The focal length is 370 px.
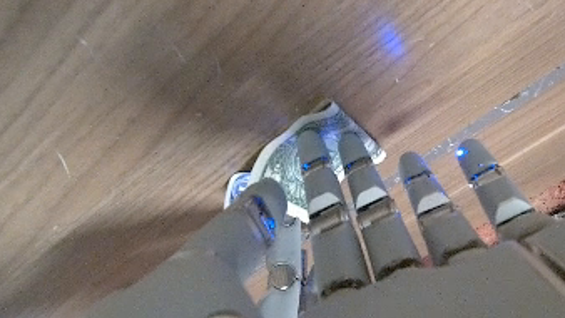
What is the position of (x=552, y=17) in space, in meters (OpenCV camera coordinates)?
(0.136, -0.065, 0.172)

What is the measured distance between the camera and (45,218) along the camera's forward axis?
0.184m

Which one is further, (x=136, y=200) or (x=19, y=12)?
(x=136, y=200)

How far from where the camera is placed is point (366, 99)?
0.597 feet

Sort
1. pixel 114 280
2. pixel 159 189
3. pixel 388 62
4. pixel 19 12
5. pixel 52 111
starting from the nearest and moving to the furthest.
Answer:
pixel 19 12 → pixel 52 111 → pixel 388 62 → pixel 159 189 → pixel 114 280

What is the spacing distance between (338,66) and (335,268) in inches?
3.48

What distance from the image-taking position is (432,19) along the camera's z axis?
0.153 metres

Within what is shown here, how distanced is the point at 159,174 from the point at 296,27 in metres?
0.091

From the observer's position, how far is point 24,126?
0.142 m

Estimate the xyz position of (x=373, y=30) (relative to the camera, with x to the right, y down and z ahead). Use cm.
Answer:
(3.8, -4.8, 14.9)

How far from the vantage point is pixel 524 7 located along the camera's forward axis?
0.161 meters

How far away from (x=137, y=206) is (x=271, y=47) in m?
0.105

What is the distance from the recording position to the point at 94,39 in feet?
0.406

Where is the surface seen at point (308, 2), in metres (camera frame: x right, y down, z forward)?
(0.010, -0.050, 0.132)

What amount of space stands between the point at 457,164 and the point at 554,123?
84 mm

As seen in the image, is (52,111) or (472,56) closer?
(52,111)

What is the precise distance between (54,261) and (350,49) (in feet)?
0.602

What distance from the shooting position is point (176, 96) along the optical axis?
149 millimetres

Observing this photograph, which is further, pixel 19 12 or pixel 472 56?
pixel 472 56

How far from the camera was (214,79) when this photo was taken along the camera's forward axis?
0.147m

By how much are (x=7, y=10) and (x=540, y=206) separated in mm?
495

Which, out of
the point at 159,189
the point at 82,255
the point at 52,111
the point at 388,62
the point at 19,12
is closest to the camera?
the point at 19,12

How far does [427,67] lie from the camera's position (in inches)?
6.91
